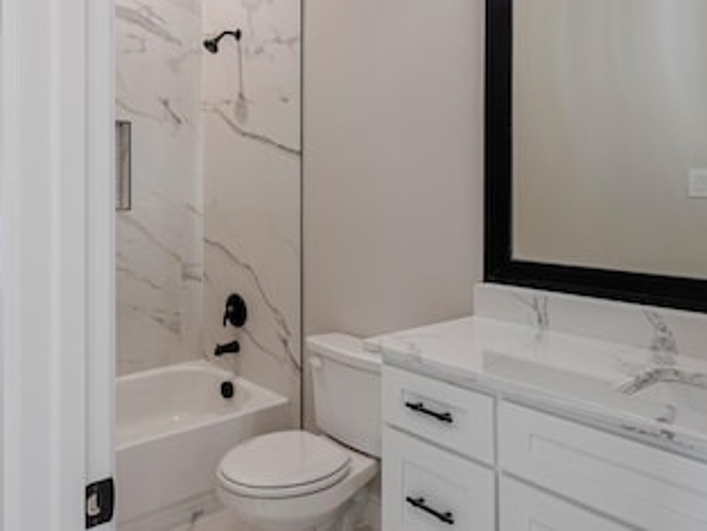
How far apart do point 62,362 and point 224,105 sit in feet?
7.72

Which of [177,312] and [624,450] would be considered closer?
[624,450]

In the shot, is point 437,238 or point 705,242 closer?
point 705,242

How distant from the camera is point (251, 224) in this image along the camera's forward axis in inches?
108

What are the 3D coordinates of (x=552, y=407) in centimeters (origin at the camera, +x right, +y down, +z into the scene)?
(35, 26, 134)

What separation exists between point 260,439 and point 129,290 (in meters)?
1.03

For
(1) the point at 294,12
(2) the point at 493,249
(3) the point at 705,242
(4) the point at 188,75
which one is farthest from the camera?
(4) the point at 188,75

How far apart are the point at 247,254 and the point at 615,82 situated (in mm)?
1593

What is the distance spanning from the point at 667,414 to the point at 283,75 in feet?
5.92

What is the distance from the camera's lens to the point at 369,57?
2209mm

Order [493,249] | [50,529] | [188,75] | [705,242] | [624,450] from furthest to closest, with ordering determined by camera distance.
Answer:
[188,75] → [493,249] → [705,242] → [624,450] → [50,529]

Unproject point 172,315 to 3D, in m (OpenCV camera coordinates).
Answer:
(-0.87, 0.24, 2.96)

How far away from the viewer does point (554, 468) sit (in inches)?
53.2

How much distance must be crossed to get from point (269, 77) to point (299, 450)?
1.46 metres

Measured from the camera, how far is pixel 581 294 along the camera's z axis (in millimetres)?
1778

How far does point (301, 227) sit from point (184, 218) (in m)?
0.74

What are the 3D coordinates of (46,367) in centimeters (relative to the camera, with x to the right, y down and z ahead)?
(-33, 11, 64)

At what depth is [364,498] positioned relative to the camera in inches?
92.1

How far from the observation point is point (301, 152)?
2.49 meters

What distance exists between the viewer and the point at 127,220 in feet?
9.02

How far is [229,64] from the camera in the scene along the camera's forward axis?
9.11 ft

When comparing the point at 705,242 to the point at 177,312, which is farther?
the point at 177,312

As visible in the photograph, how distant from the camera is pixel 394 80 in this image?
84.5 inches
